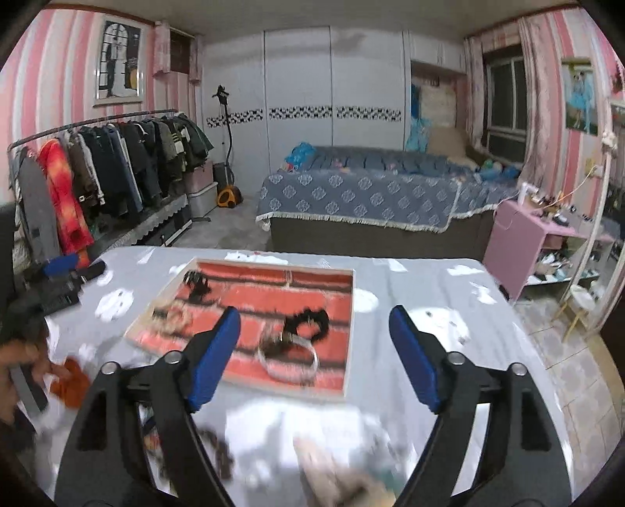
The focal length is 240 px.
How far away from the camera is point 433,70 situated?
245.7 cm

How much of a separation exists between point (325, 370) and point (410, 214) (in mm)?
1357

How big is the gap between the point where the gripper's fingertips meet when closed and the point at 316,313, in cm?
23.6

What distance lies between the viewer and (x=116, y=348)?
0.906ft

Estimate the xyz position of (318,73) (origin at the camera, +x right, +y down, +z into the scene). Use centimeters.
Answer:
(9.0, -235.5, 262.8)

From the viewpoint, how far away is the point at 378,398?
0.232 m

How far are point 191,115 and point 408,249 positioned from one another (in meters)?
3.330

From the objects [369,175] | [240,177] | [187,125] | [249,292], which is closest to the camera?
[249,292]

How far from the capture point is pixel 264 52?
2.481m

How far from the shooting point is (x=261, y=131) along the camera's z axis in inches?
121.55

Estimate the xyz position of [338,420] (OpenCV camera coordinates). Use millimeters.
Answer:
(29, 188, 213)

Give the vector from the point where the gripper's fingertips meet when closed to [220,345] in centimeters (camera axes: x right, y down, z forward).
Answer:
(-3.9, 0.4, -3.9)

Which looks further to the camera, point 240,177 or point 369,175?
point 240,177

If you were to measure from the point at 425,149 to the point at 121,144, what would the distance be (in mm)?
3508

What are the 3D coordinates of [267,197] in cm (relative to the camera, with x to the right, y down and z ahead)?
(-27.7, -31.5, 145.3)

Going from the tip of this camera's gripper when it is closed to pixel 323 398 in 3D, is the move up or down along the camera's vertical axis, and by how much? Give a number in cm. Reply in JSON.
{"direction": "down", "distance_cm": 12.0}

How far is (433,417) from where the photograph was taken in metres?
0.196

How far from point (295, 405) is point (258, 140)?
3.471 metres

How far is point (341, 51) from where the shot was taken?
2422 mm

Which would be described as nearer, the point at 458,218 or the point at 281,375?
the point at 281,375

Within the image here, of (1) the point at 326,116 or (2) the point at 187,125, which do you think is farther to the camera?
(1) the point at 326,116

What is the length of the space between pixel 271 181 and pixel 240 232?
1107mm

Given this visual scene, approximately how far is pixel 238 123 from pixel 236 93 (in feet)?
1.501

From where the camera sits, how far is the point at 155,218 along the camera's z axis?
1.885 m

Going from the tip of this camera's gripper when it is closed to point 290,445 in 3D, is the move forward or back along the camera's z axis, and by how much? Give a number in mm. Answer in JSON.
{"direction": "forward", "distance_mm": 58}

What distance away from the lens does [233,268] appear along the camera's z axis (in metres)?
0.458

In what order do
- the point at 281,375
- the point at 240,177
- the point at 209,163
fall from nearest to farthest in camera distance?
the point at 281,375
the point at 209,163
the point at 240,177
